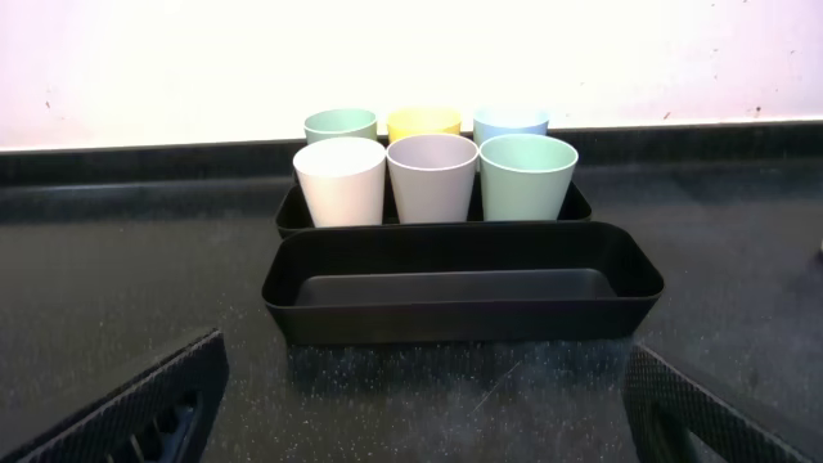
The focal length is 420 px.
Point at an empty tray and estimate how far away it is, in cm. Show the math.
Position in the image: (463, 309)
Edge pixels: (262, 287), (662, 278)
Size in the image = √((662 - 262)² + (287 - 278)²) = 400 px
Real size ≈ 27.5 cm
Depth = focal length · real size / size in the image = 420 · 27.5 / 400 = 28.9 cm
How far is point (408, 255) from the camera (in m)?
0.350
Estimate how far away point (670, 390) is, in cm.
7.9
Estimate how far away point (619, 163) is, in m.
0.531
